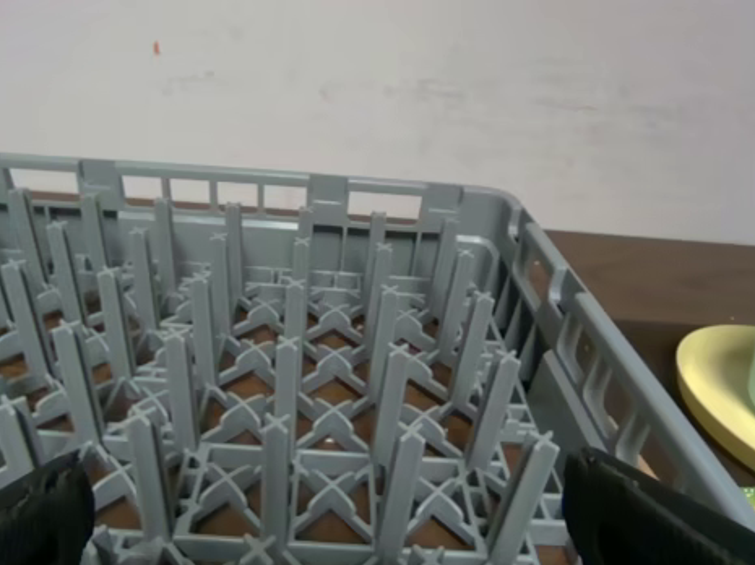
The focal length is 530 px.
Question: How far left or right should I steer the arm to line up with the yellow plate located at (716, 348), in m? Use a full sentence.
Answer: To line the gripper up with the yellow plate located at (716, 348), it needs to move 0.298 meters right.

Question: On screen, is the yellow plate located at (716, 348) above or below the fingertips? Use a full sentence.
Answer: The yellow plate located at (716, 348) appears above the fingertips in the image.

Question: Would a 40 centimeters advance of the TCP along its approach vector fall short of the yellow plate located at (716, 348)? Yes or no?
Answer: no

